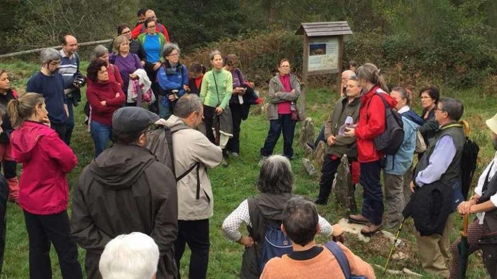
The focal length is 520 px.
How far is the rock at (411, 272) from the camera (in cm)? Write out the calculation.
Edges: (402, 268), (422, 276)
Real size ≈ 23.7 cm
Apparent size = √((422 − 402)² + (276 − 268)²) = 22 px
Depth = focal length × real size ÷ apparent size = 520 × 23.7 ÷ 22 = 560.2 cm
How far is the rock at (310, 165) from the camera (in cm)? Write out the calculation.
Edges: (304, 157), (313, 176)
Real size ≈ 35.5 cm
Apparent size = √((313 − 304)² + (176 − 157)²) = 21 px
Depth = focal length × real size ÷ apparent size = 520 × 35.5 ÷ 21 = 879.0 cm
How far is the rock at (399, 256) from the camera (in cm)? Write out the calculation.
Edges: (391, 258), (408, 255)
Real size ≈ 20.4 cm
Apparent size = √((408 − 391)² + (258 − 255)²) = 17 px
Depth = focal length × real size ÷ apparent size = 520 × 20.4 ÷ 17 = 624.0 cm
